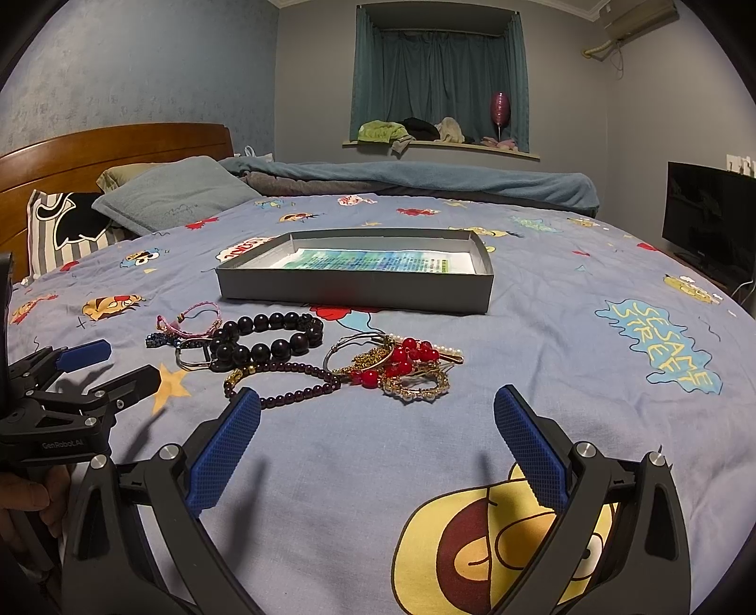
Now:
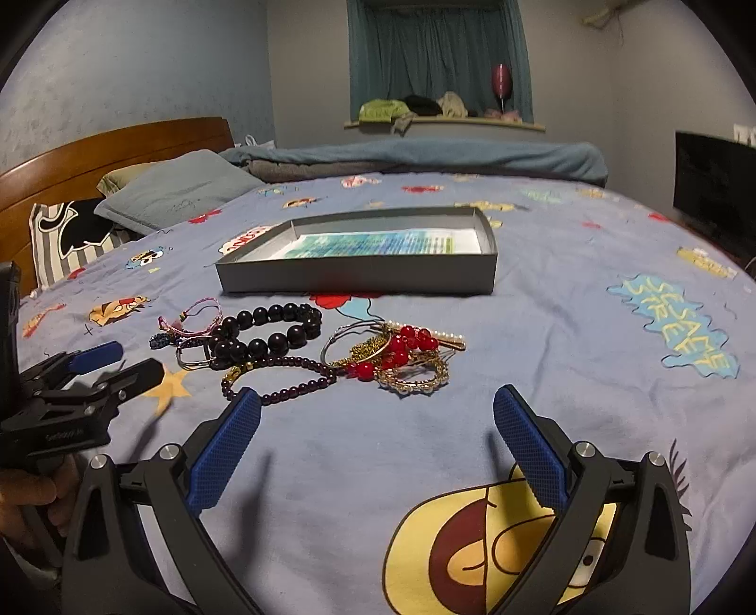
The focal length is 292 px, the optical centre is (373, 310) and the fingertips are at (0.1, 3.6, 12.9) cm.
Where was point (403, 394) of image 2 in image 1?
[407, 401]
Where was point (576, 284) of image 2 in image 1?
[566, 307]
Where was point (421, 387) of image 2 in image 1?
[424, 394]
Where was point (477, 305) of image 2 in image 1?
[473, 323]
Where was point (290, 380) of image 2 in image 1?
[293, 384]
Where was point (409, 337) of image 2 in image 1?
[411, 348]
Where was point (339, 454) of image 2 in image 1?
[346, 455]
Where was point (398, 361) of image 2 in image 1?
[402, 370]
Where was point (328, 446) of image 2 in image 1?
[335, 448]
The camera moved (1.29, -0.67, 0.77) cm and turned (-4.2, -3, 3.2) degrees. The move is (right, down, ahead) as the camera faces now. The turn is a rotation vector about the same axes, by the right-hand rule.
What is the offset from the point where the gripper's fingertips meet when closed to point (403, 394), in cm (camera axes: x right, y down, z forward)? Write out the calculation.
In image 1: (407, 401)
Lens distortion: small
Without the rotation = (407, 401) rotated by (4.2, 3, -3.2) degrees = (426, 376)
Disparity in x = 426 − 403 = 23 px
Pixels from centre = 426 − 373 = 53 px
Depth = (focal length × move right − pixels from centre × move ahead) ÷ disparity = (292 × 1.29 − 53 × 0.77) ÷ 23 = (376.68 − 40.81) ÷ 23 = 335.87 ÷ 23 = 14.6 cm
Right of the camera = (x − centre x) × depth ÷ focal length = (403 − 373) × 14.6 ÷ 292 = 1.5 cm
Down from the camera = (y − centre y) × depth ÷ focal length = (394 − 310) × 14.6 ÷ 292 = 4.2 cm
From the fingertips = (right, down, depth) − fingertips = (1.5, 4.2, 14.6) − (0.1, 3.6, 12.9) = (1.4, 0.6, 1.7) cm
If I closed now, would that point be between the fingertips? maybe
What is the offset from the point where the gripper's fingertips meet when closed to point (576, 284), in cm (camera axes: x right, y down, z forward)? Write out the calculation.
In image 1: (566, 307)
Lens distortion: too large to triangulate
Estimated depth ≈ 22.7 cm
Right of the camera ≈ 19.2 cm
Down from the camera ≈ -2.5 cm
From the fingertips = (right, down, depth) − fingertips = (19.2, -2.5, 22.7) − (0.1, 3.6, 12.9) = (19.1, -6.1, 9.8) cm
If I closed now, would that point be between the fingertips? no
